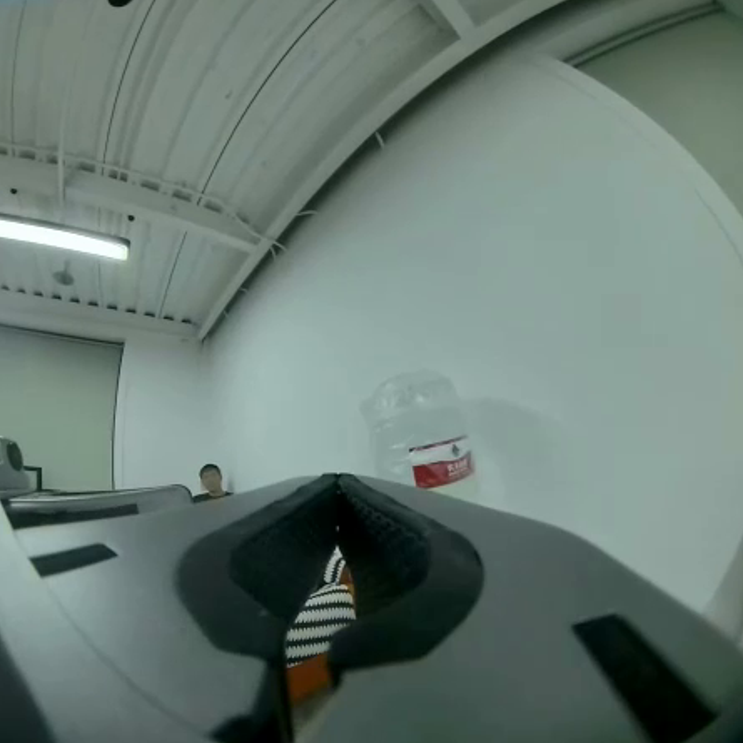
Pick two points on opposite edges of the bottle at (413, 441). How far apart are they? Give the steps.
Physical span ≈ 24.7 cm
Edge pixels: (372, 450), (467, 430)
Span in the image = √((467 − 372)² + (450 − 430)²) = 97 px
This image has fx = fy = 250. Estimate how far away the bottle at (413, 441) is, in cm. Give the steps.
Depth = focal length × physical span ÷ span in the image = 250 × 24.7 ÷ 97 = 63.7 cm
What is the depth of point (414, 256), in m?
0.96
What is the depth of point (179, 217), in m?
1.41
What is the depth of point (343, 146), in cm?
119.4
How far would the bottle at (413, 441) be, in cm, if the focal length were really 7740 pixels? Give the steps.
Depth = focal length × physical span ÷ span in the image = 7740 × 24.7 ÷ 97 = 1970.9 cm
